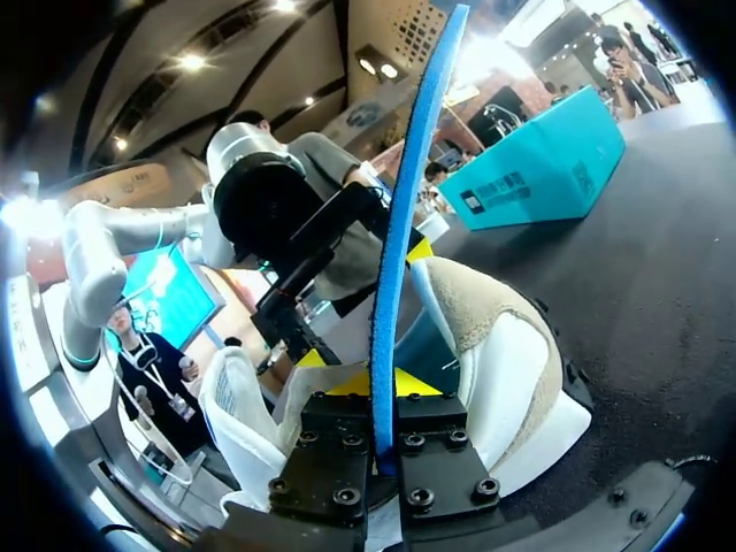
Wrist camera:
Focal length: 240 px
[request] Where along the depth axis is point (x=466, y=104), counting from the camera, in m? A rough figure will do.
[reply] 4.71 m.
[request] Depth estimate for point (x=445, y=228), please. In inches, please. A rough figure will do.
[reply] 52 in.
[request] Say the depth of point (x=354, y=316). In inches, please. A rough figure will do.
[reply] 27 in.
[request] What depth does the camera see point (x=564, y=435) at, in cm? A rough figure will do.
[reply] 8 cm.
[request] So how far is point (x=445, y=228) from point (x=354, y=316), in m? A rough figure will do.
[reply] 0.87 m.
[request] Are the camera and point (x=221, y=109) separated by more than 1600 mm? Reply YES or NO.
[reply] YES.
